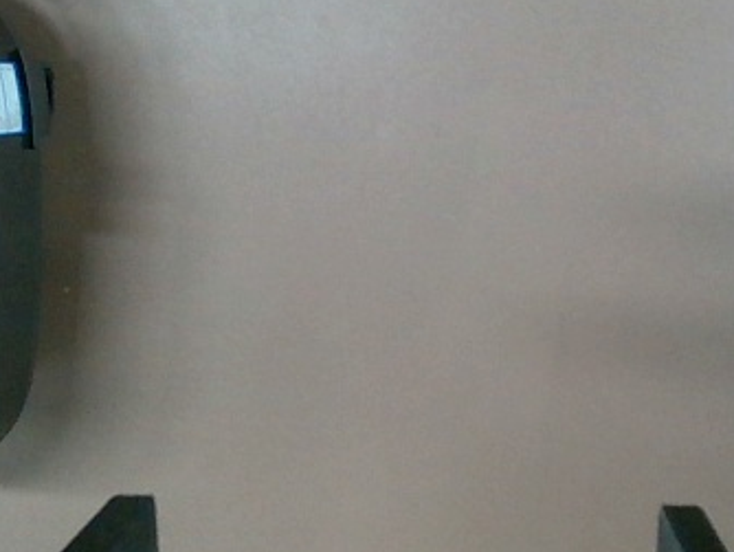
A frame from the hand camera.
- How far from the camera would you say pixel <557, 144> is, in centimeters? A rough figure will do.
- Estimated at 59 centimeters.
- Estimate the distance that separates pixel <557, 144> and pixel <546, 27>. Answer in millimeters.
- ~82 millimeters
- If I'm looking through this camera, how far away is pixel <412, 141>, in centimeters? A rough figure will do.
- 61 centimeters from the camera.
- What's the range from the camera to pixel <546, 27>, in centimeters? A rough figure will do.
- 58 centimeters from the camera.
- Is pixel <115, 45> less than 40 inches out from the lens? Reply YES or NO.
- YES
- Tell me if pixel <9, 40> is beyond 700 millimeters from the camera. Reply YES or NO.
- NO
